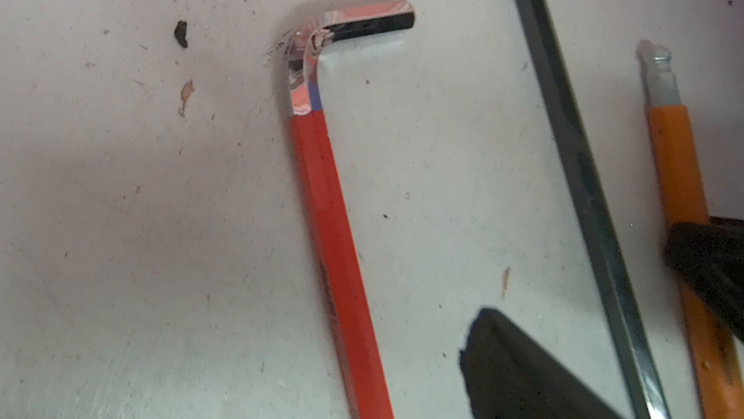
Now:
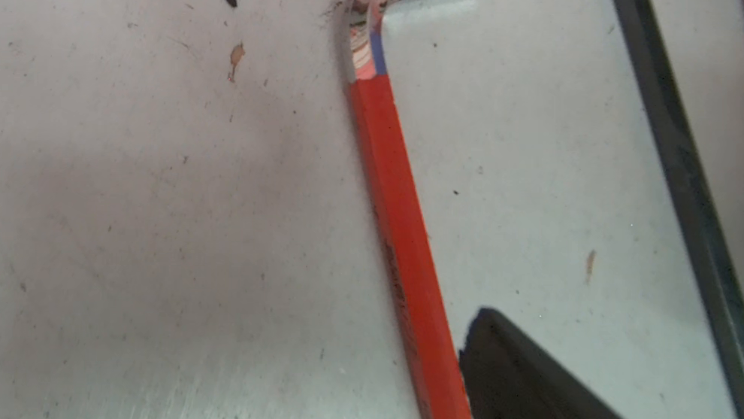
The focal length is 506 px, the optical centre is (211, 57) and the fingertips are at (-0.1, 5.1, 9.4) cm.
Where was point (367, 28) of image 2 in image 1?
[305, 67]
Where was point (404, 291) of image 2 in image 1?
[336, 307]
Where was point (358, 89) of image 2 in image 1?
[296, 123]
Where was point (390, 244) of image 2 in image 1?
[324, 265]
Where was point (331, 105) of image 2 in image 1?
[273, 137]
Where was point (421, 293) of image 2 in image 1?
[352, 309]
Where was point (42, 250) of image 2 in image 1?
[1, 276]
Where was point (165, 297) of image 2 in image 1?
[117, 318]
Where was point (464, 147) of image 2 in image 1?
[393, 174]
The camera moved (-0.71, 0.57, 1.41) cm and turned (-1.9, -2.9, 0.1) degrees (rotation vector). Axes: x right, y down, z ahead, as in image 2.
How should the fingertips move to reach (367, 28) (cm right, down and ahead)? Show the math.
Same point in image 1: (305, 67)
Lens distortion: small
Corrected for the turn = (305, 67) rotated by (1.9, 2.9, -0.1) degrees = (332, 50)
Shift in x = 332 - 367 = -35 px
Pixels from centre = 332 - 211 = 121 px
Depth = (focal length * move right - pixels from centre * move ahead) / shift = (506 * (-0.71) - 121 * 1.41) / (-35) = (-359.26 - 170.61) / (-35) = -529.87 / (-35) = 15.1 cm
Right of the camera = (x - centre x) * depth / focal length = (367 - 211) * 15.1 / 506 = 4.7 cm
Down from the camera = (y - centre y) * depth / focal length = (28 - 57) * 15.1 / 506 = -0.9 cm
Offset = (right, down, depth) - fingertips = (4.7, -0.9, 15.1) - (-0.1, 5.1, 9.4) = (4.8, -6.0, 5.7) cm
If I closed now, would that point be between the fingertips? no
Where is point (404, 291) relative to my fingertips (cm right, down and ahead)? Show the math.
Same point in image 1: (336, 307)
Lens distortion: small
Corrected for the turn = (336, 307) rotated by (1.9, 2.9, -0.1) degrees = (362, 289)
Shift in x = 362 - 404 = -42 px
Pixels from centre = 362 - 211 = 151 px
Depth = (focal length * move right - pixels from centre * move ahead) / shift = (506 * (-0.71) - 151 * 1.41) / (-42) = (-359.26 - 212.91) / (-42) = -572.17 / (-42) = 13.6 cm
Right of the camera: about 5.2 cm
Down from the camera: about 5.9 cm
Offset = (right, down, depth) - fingertips = (5.2, 5.9, 13.6) - (-0.1, 5.1, 9.4) = (5.3, 0.8, 4.2) cm
If I closed now, would that point be between the fingertips? no
